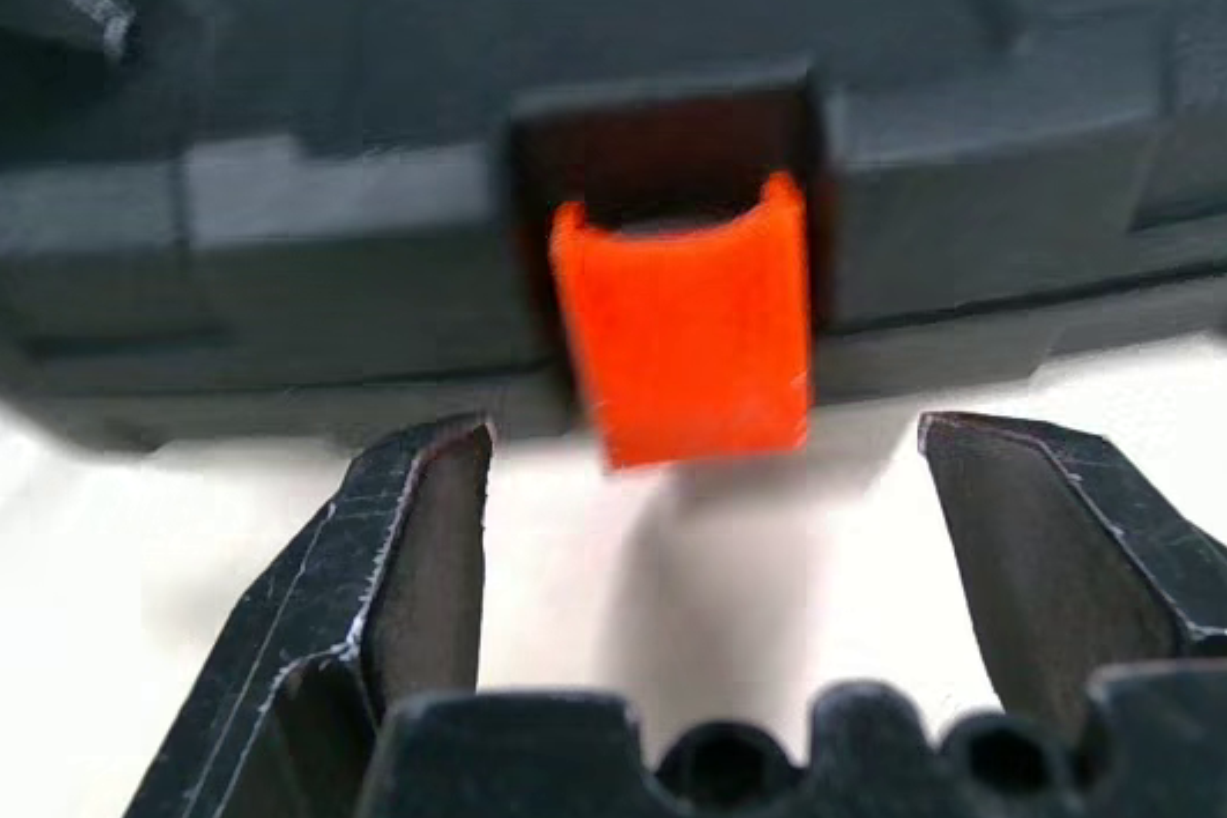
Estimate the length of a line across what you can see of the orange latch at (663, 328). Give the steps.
Actual span: about 2.7 cm
Edges: (572, 342), (808, 308)
Apparent span = sqrt((808 - 572)^2 + (342 - 308)^2) = 238 px
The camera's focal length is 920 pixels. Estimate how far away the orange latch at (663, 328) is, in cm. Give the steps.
Distance from the camera = focal length * actual span / apparent span = 920 * 2.7 / 238 = 10.4 cm
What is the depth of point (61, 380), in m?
0.128
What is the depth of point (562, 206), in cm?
11.2
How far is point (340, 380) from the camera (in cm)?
12.7
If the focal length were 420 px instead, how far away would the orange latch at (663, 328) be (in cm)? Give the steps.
Distance from the camera = focal length * actual span / apparent span = 420 * 2.7 / 238 = 4.8 cm
